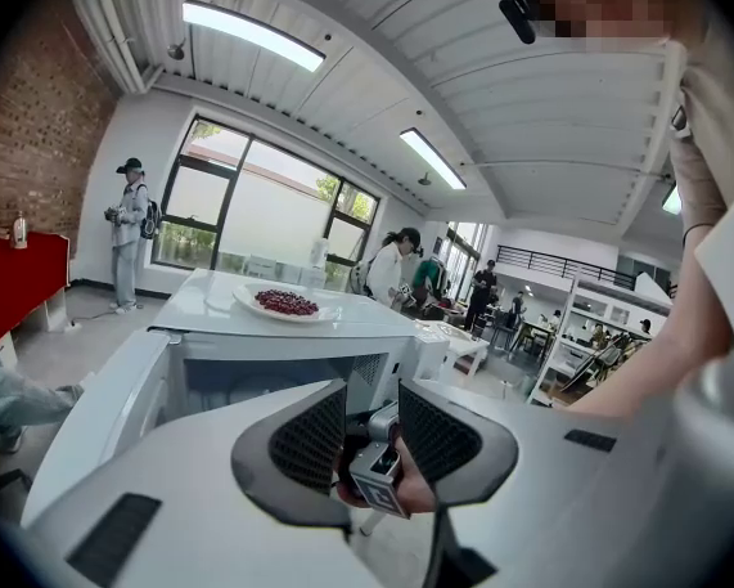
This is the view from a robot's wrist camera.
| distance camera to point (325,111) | 189.8 cm. |
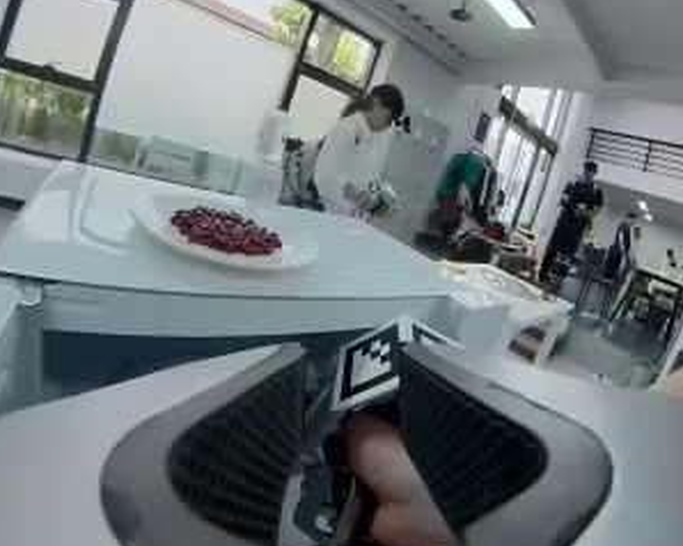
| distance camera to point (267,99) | 316.2 cm. |
